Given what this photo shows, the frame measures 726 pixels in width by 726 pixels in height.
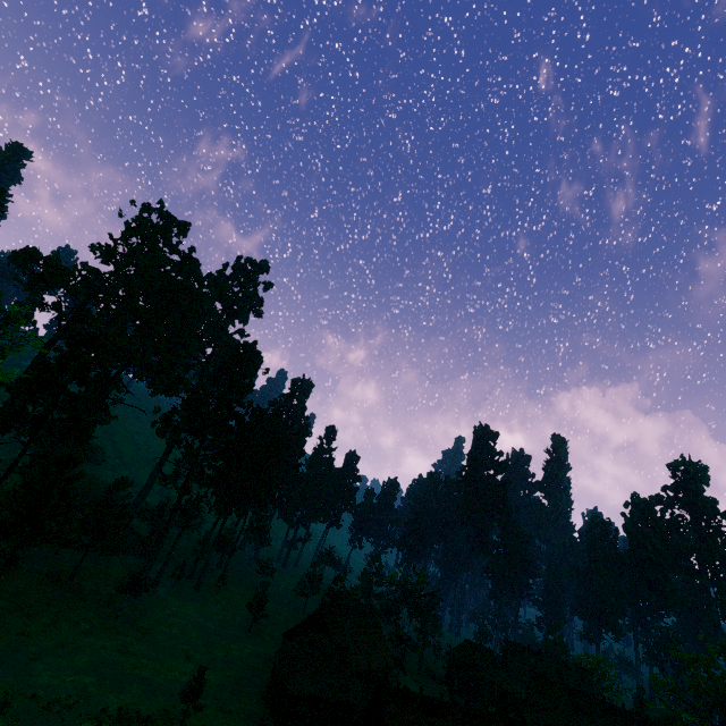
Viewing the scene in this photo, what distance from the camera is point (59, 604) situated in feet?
118

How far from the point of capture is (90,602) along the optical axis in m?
38.8

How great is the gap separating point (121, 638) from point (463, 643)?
4960 centimetres

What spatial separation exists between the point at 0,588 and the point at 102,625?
982cm

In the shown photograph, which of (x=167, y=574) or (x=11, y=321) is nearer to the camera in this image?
(x=11, y=321)

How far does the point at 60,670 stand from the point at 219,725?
42.7 ft

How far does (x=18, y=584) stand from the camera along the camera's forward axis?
3594 centimetres

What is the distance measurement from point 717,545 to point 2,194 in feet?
471

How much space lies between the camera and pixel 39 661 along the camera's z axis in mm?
28516

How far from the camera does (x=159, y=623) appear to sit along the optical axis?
41906 millimetres

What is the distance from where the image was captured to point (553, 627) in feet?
234

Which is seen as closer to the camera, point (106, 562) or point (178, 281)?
point (106, 562)

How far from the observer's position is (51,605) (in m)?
35.3

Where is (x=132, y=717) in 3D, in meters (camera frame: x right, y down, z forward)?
(-16.38, 25.15, 25.75)

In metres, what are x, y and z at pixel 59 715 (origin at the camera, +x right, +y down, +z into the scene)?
(-19.89, 23.09, 23.80)

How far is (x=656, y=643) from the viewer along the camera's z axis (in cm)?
7812

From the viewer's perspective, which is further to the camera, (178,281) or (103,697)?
(178,281)

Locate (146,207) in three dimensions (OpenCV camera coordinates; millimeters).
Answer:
(-37263, -26896, 62594)

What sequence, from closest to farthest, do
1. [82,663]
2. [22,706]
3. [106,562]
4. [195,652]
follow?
[22,706] → [82,663] → [195,652] → [106,562]

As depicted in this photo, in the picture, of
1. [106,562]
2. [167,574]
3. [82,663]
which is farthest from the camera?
[167,574]

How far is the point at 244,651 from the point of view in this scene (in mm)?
41188

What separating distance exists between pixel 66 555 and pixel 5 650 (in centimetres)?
2058

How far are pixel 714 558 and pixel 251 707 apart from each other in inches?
3889
